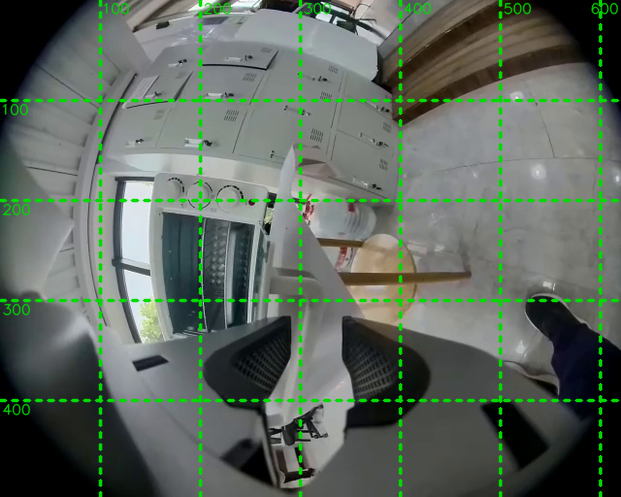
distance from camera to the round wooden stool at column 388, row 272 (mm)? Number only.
370
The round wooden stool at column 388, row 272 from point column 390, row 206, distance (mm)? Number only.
714
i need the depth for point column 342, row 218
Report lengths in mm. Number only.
965
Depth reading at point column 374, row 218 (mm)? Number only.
1040
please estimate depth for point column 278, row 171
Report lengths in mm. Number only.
666
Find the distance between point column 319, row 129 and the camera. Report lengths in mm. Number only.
656
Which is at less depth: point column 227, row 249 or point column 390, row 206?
point column 227, row 249
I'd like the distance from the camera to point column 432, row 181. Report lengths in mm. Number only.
633
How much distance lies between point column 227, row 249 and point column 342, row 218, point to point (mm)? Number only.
787
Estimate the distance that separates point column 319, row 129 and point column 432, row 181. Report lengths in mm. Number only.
670
